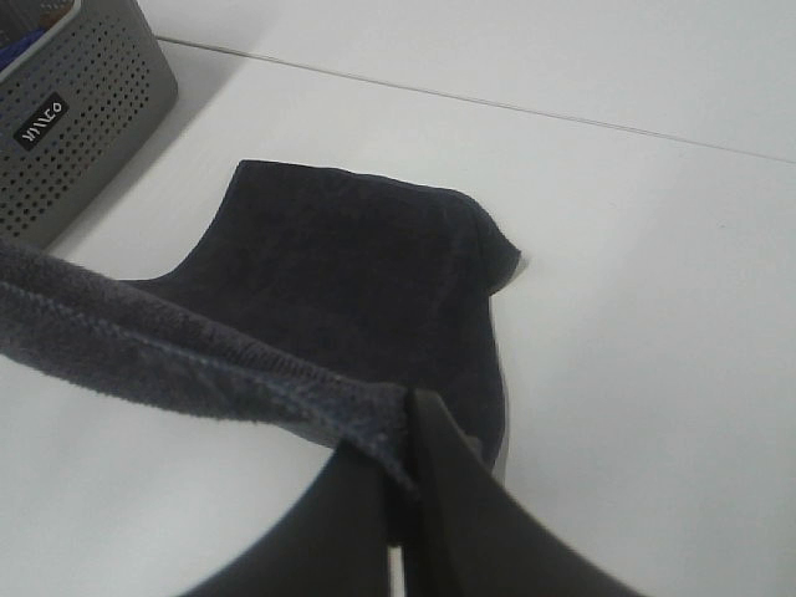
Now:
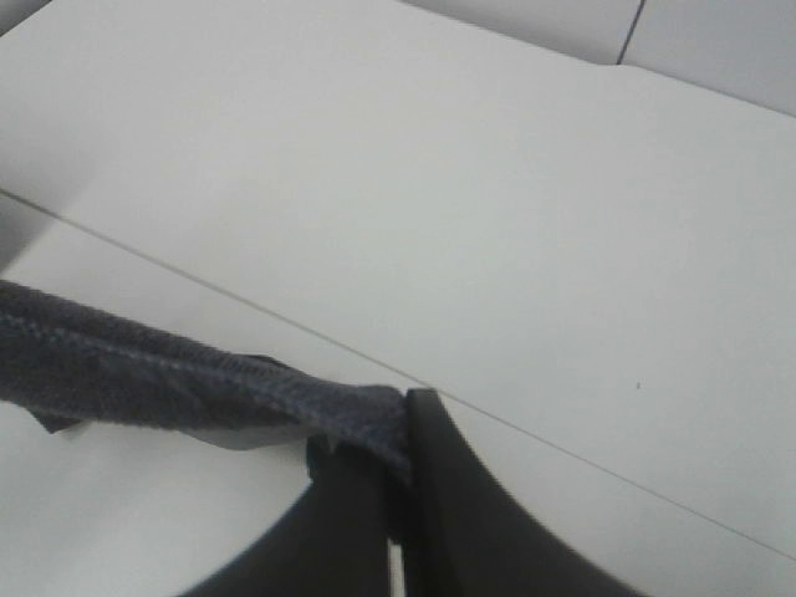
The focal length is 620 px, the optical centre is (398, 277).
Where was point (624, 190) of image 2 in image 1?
out of view
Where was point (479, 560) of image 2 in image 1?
on the gripper
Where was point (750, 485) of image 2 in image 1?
out of view
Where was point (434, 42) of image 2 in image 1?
out of view
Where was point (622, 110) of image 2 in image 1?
out of view
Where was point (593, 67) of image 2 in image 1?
out of view
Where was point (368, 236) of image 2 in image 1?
out of view
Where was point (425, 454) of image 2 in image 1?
on the gripper
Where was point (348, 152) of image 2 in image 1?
out of view
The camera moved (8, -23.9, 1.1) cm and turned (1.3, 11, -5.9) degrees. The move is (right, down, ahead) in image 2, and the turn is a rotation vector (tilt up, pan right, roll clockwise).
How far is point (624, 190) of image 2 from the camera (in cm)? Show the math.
Match in image 1: out of view, so can't triangulate
Estimated depth ≈ 54.0 cm
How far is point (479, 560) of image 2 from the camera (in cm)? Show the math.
Match in image 1: it moves with the camera, so can't triangulate
Estimated depth ≈ 6.6 cm
